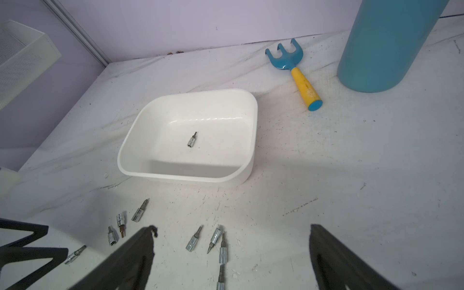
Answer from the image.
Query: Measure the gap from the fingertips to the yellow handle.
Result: 271 millimeters
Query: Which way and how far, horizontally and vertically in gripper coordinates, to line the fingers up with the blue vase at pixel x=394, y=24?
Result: 209 millimeters right, 120 millimeters up
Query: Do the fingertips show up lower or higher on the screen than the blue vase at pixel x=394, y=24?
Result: lower
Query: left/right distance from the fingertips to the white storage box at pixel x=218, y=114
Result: 26 millimeters left
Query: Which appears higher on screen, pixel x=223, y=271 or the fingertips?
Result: the fingertips
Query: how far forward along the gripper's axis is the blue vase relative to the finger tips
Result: 187 millimeters
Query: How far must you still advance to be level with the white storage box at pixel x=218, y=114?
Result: 269 millimeters
